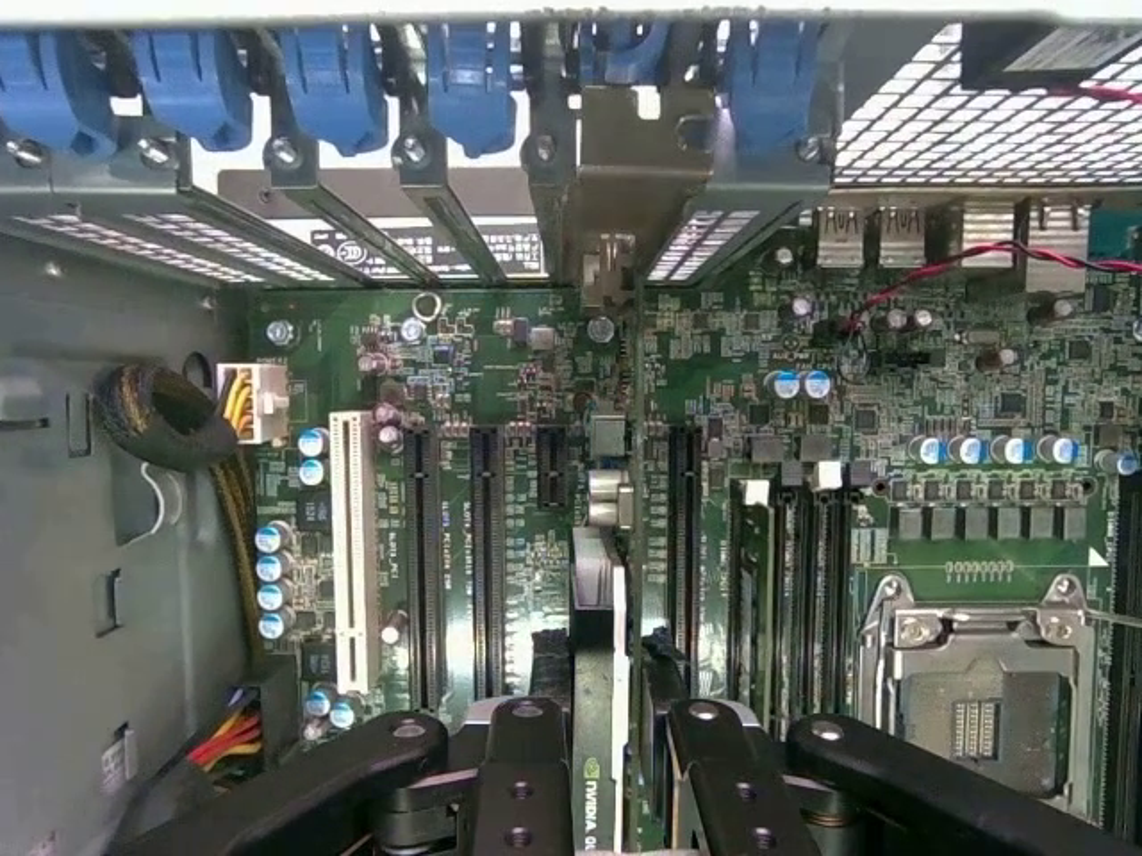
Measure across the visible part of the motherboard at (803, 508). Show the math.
True size ≈ 27.4 cm
Opposite edges: (256, 453), (1117, 540)
Apparent size = √((1117 − 256)² + (540 − 453)²) = 865 px
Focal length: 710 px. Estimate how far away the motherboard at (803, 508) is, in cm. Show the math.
Distance = focal length × true size ÷ apparent size = 710 × 27.4 ÷ 865 = 22.5 cm
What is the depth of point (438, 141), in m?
0.11
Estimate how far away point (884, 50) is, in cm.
10.5
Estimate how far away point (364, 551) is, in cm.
21.2
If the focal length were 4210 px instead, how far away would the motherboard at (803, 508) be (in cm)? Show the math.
Distance = focal length × true size ÷ apparent size = 4210 × 27.4 ÷ 865 = 133.4 cm
